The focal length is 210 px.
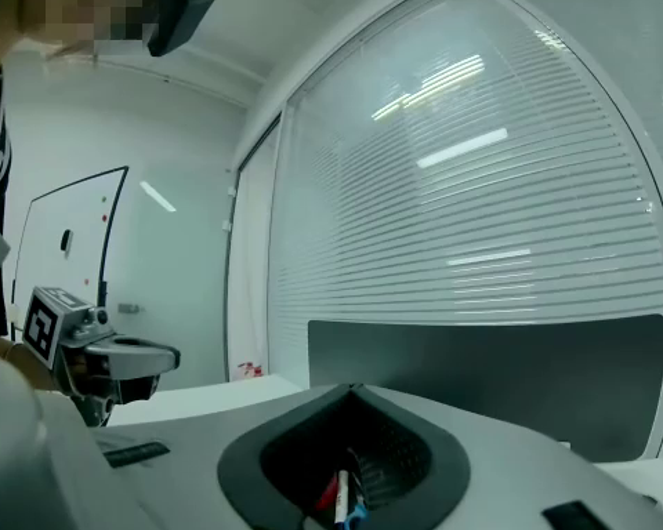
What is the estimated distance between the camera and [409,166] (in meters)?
0.478

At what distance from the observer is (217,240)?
1708mm

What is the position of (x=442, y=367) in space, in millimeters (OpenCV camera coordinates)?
(197, 185, 316)

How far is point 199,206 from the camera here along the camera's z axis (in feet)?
5.478

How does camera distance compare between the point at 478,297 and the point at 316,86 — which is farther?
the point at 316,86

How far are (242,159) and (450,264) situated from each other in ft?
6.563

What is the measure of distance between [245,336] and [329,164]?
153.3cm

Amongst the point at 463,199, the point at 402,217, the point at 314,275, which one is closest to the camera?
the point at 463,199

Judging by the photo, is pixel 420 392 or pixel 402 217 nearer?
pixel 420 392

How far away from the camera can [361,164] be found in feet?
2.019

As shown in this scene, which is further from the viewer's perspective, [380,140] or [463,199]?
[380,140]

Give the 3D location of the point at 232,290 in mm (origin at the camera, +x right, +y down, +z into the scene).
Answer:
(-825, 206, 1667)

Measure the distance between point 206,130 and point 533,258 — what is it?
2.639m

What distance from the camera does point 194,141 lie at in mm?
1723

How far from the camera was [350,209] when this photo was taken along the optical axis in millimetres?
625

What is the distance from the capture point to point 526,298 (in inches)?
10.14

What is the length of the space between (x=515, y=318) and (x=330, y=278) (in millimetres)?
497

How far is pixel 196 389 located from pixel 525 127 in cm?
116.7

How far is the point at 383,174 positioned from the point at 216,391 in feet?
2.883

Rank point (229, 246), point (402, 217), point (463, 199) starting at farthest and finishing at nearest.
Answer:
point (229, 246), point (402, 217), point (463, 199)

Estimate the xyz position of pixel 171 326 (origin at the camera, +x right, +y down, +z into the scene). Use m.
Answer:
(-1.256, 0.459, 1.402)

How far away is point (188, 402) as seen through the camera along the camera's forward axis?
50.5cm

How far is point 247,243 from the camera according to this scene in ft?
5.101
